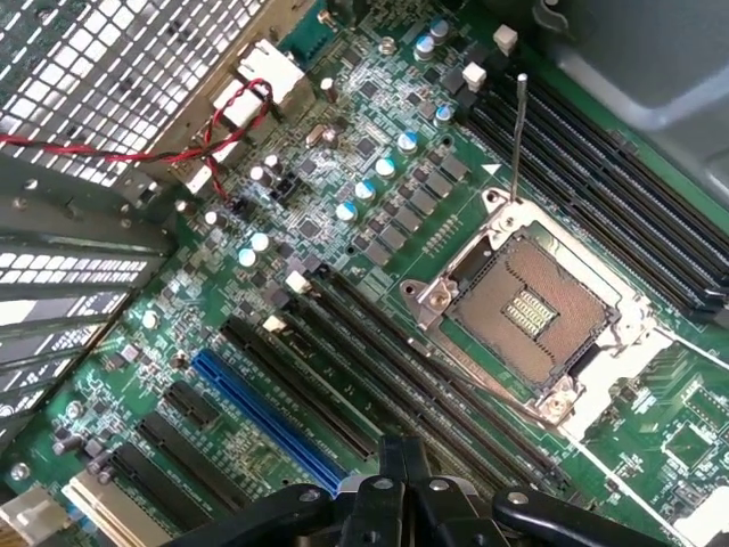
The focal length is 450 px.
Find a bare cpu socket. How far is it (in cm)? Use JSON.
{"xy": [531, 307], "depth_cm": 20.4}
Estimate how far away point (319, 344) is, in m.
0.20
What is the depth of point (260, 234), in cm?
20.4
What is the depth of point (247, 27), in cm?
17.5
